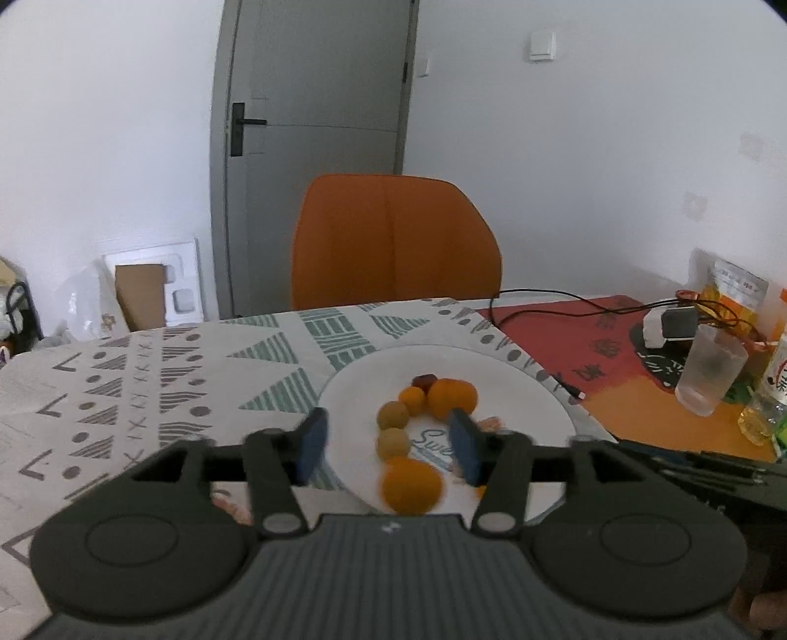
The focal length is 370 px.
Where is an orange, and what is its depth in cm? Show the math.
Pixel: (449, 394)
Edges: (427, 399), (477, 399)
Span in the image = 477 − 427 = 50 px
True span ≈ 4.3 cm
Depth = focal length × true span ÷ span in the image = 370 × 4.3 ÷ 50 = 31.8 cm
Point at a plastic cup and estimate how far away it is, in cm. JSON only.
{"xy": [703, 378], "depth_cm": 34.7}
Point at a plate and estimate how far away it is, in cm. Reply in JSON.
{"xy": [353, 396], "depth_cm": 30.0}
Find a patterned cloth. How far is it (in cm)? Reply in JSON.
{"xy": [83, 409], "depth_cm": 25.8}
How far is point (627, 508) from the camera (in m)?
0.055
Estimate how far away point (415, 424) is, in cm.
30.9
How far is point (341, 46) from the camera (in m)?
1.251
